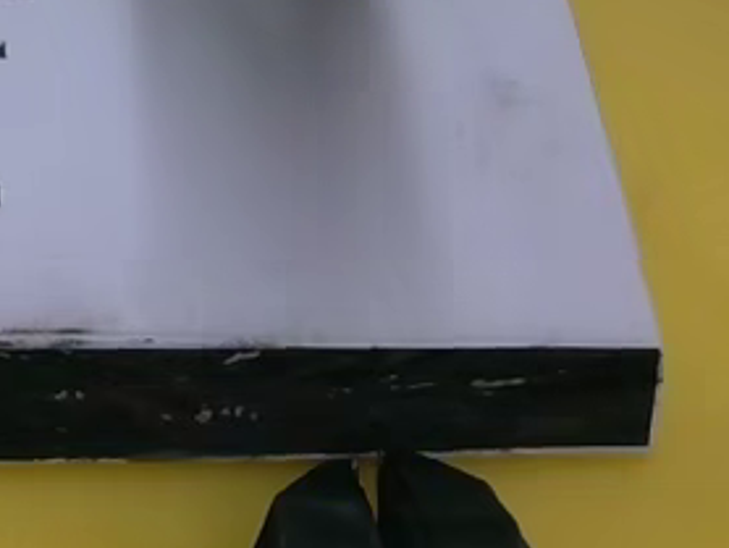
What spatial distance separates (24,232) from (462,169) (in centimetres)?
4.8

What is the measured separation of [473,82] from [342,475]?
5.2 cm

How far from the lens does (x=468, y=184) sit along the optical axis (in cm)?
11.4

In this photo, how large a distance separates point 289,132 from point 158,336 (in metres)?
0.029

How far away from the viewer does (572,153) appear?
12.1cm

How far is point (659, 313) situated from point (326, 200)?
0.136 feet

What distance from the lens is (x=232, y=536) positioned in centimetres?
9.3

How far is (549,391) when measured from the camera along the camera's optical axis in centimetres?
10.5

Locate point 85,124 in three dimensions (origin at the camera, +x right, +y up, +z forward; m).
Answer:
(-0.029, 0.015, 0.104)

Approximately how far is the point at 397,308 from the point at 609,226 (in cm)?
2.9

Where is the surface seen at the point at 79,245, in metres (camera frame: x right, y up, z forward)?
(-0.028, 0.003, 0.097)

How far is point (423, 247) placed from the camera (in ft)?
0.351

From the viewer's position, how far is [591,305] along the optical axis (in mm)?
109

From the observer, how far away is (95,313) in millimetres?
93

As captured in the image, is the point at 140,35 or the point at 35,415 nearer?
the point at 35,415

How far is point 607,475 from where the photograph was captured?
4.19 inches

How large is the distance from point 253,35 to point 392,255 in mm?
32

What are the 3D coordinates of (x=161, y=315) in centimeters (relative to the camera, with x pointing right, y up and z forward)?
(-1.9, -0.4, 9.5)

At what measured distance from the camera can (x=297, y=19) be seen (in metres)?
0.121
